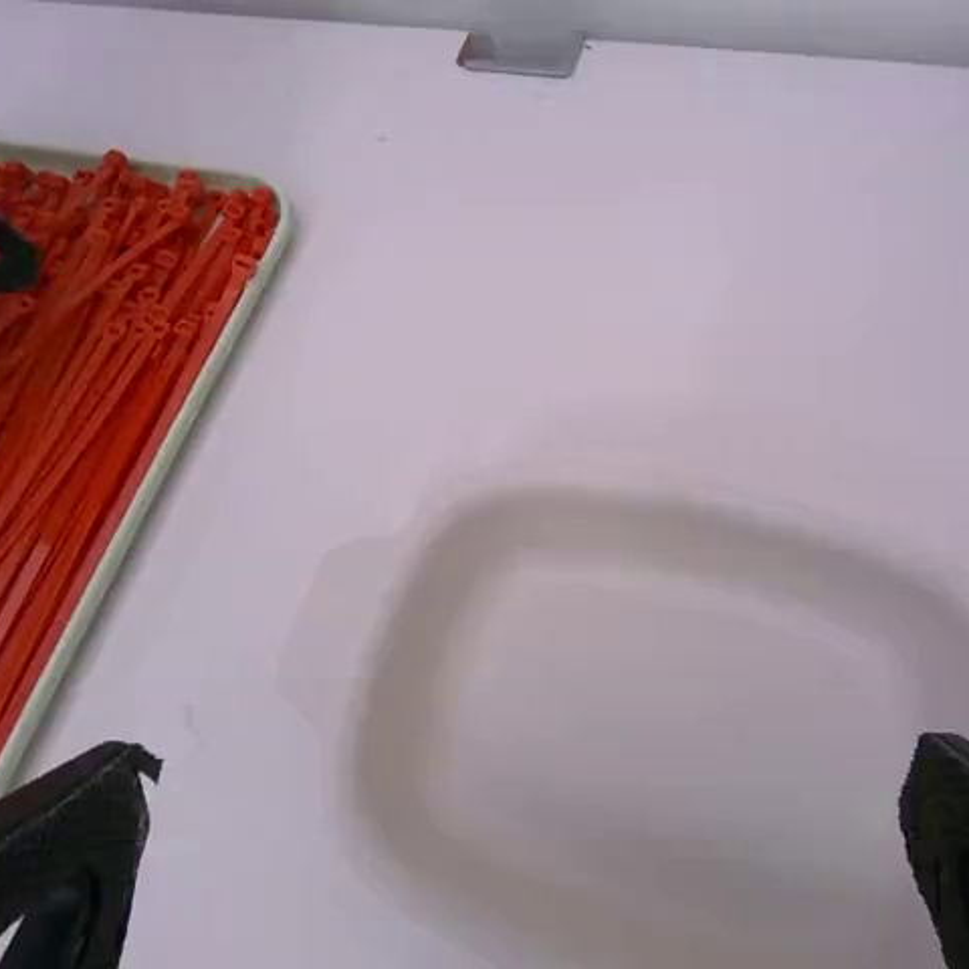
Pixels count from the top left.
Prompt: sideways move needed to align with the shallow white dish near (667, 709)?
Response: Roughly 4.5 cm to the right.

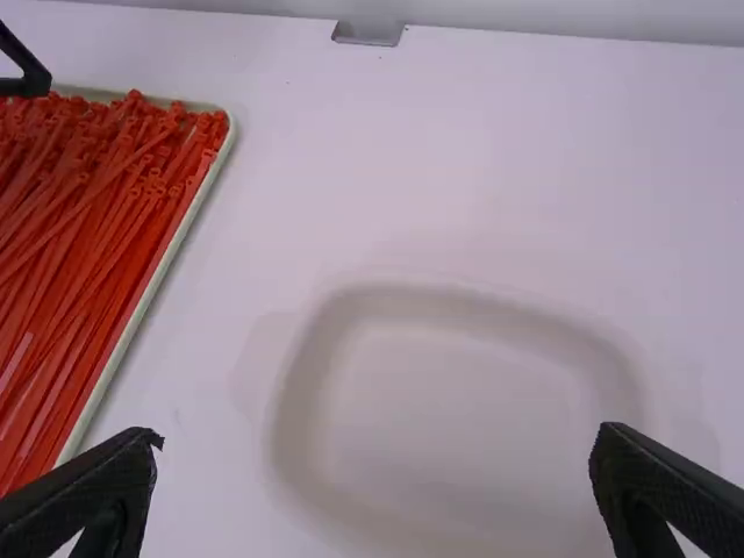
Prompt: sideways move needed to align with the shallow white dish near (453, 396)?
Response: Roughly 4.6 cm to the right.

